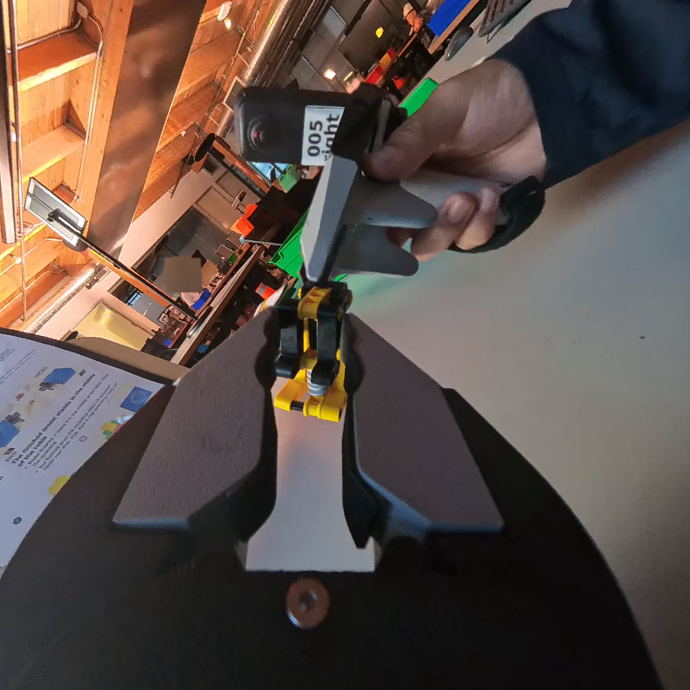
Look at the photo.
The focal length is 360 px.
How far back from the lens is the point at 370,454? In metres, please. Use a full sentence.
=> Along the camera's viewing axis, the point at 370,454 is 0.076 m out.
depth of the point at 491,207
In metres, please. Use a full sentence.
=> The point at 491,207 lies at roughly 0.210 m from the camera.
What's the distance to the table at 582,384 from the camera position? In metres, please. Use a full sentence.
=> The table at 582,384 lies at roughly 0.183 m from the camera.
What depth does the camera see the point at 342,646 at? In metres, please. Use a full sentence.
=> The distance between the lens and the point at 342,646 is 0.045 m.
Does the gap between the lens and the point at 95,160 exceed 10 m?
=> nope
